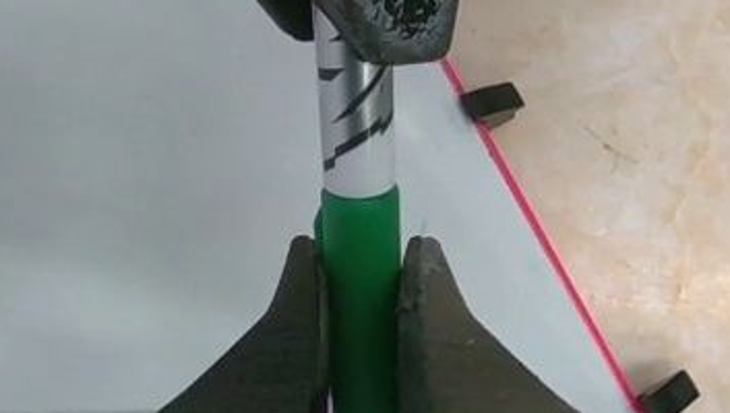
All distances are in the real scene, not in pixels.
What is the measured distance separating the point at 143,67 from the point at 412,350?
0.654ft

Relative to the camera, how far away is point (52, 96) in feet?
0.817

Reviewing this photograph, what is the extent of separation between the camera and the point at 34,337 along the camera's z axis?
22.0 cm

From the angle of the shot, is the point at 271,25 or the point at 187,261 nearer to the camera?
the point at 187,261

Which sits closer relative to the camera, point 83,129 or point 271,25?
point 83,129

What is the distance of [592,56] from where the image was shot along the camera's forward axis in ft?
1.327

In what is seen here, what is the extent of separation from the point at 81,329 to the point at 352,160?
136mm

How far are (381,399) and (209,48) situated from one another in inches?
7.62

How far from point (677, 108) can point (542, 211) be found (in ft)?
0.251

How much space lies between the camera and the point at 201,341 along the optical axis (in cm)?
25.2

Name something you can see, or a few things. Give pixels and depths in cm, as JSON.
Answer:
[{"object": "marker", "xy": [354, 114], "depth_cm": 11.5}]

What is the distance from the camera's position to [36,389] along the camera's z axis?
216mm

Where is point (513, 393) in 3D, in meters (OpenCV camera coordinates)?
(0.014, 0.018, 0.087)

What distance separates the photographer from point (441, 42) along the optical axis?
0.359 ft

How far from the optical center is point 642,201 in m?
0.402

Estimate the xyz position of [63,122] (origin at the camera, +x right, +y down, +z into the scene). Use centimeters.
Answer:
(-8.4, -2.4, 24.8)

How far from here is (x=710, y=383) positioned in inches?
15.65
